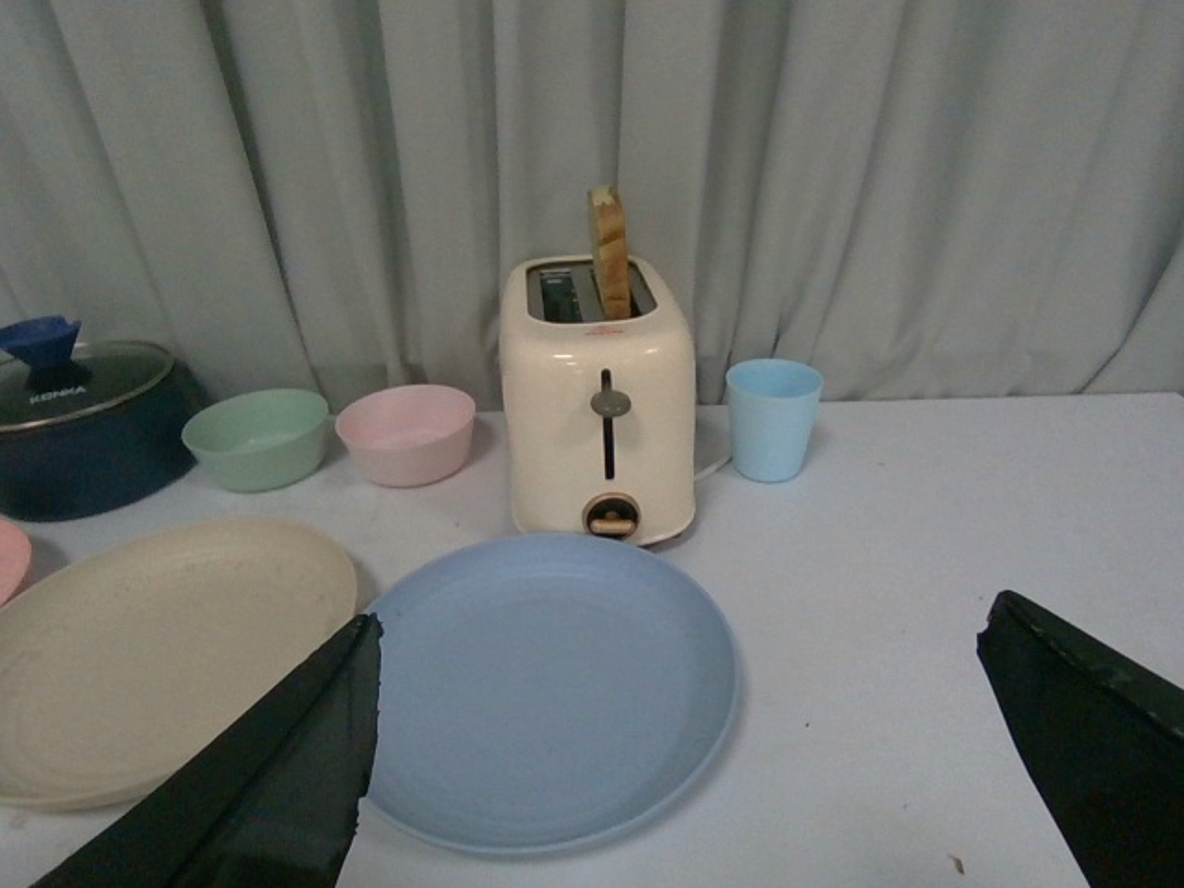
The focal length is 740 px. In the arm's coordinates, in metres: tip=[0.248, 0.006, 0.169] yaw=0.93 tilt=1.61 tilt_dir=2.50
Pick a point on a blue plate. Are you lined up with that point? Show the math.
Blue plate: pixel (537, 681)
Spot straight below the gripper: below the picture
Gap right in the picture ~ -0.050 m
Gap up in the picture ~ 0.238 m
Picture right, in the arm's axes = (cos(yaw), sin(yaw)) = (cos(0.93), sin(0.93)) = (0.598, 0.802)
Picture up, in the arm's axes = (-sin(yaw), cos(yaw)) = (-0.802, 0.598)
Move = gap right * picture right + gap up * picture up = -0.050 * (0.598, 0.802) + 0.238 * (-0.802, 0.598) = (-0.221, 0.102) m
Goal = tip + move = (0.248, 0.006) + (-0.221, 0.102) = (0.027, 0.108) m
Length of the move = sqrt((-0.221)**2 + 0.102**2) = 0.243 m
Lined up (within 0.02 m)? 0.243 >= 0.02, so no
